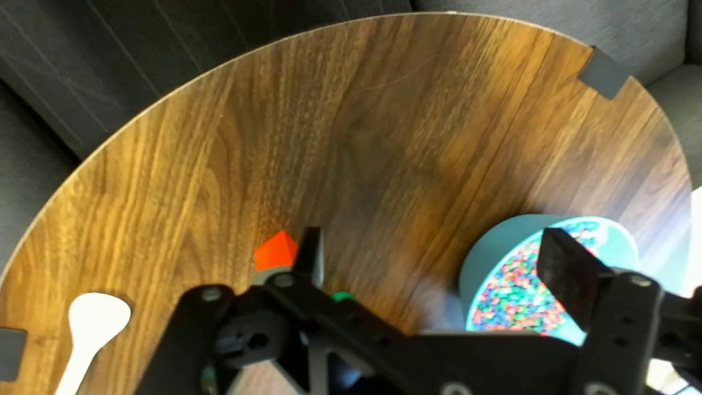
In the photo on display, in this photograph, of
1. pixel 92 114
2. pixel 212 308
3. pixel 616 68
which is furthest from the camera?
pixel 92 114

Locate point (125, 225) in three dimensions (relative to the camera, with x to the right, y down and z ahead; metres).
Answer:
(-0.165, 0.019, 0.291)

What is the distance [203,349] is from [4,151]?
1069 millimetres

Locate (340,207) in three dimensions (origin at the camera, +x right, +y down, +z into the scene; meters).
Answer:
(-0.011, 0.007, 0.334)

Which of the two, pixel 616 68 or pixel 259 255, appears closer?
pixel 259 255

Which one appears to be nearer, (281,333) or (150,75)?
(281,333)

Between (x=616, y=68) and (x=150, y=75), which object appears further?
(x=150, y=75)

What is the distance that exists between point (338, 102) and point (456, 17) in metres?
0.106

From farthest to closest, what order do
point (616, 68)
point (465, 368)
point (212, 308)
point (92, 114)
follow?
1. point (92, 114)
2. point (616, 68)
3. point (212, 308)
4. point (465, 368)

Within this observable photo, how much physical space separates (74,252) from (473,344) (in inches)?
11.85

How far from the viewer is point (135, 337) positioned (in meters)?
0.332

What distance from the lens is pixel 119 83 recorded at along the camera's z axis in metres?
1.152

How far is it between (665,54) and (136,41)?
62.39 inches

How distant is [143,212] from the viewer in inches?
11.44

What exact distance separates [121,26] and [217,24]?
253 mm

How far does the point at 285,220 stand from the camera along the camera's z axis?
12.81 inches

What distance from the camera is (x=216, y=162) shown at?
290mm

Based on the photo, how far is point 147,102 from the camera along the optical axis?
1.190 m

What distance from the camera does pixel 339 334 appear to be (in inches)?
3.41

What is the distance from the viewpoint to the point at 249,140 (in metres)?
0.291

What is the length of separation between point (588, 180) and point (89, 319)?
0.459 meters

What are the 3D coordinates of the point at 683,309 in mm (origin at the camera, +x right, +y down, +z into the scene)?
(91, 30, 111)

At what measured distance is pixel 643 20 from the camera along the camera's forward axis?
46.10 inches
